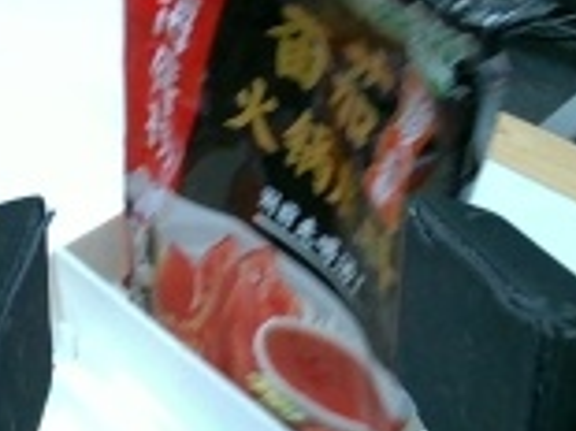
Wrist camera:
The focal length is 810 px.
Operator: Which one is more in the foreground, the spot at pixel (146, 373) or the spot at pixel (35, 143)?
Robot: The spot at pixel (146, 373)
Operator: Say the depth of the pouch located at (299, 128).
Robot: 21.0 cm
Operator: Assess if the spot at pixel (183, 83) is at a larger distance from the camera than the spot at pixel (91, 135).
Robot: No
